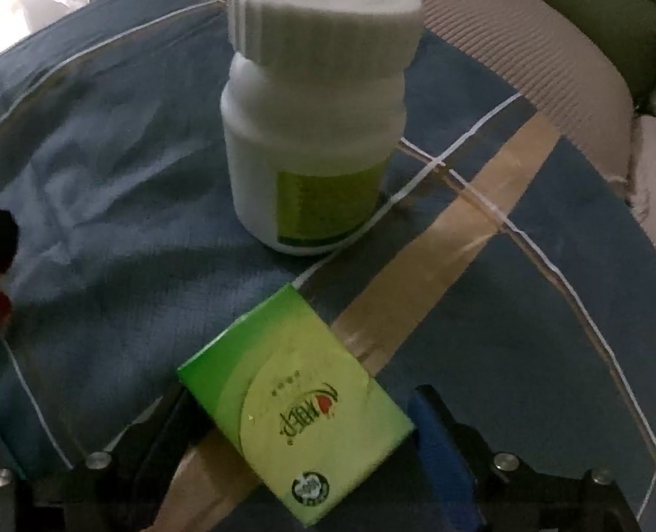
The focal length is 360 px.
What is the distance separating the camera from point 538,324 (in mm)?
146

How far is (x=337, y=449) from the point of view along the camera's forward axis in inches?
3.73

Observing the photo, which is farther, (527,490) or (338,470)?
(338,470)

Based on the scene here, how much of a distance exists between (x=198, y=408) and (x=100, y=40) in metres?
0.239

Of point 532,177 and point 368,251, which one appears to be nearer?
point 368,251

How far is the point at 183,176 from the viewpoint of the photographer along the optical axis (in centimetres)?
14.8

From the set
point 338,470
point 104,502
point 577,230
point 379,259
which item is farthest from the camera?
point 577,230

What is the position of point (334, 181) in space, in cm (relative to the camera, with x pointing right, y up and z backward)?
(0.2, 2.5, -10.5)

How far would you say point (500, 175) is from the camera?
18.2 cm

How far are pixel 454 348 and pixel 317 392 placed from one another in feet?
0.212

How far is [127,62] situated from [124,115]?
4.9 cm

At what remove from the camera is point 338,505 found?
0.106 metres

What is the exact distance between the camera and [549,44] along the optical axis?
1.104 ft

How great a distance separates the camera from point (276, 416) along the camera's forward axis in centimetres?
9.7

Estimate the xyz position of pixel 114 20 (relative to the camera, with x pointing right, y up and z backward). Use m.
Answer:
(-0.150, 0.187, -0.185)

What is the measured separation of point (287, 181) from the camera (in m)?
0.104

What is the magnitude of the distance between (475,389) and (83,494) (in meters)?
0.137

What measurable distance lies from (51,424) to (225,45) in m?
0.220

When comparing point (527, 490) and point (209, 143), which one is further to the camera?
point (209, 143)

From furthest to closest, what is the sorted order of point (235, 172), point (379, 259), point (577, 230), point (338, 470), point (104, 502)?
point (577, 230)
point (379, 259)
point (235, 172)
point (338, 470)
point (104, 502)

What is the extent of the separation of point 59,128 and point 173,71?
0.073 meters

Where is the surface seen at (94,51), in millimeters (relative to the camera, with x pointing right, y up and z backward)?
(-145, 143, -166)

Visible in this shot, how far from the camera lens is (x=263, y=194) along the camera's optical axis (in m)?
0.114
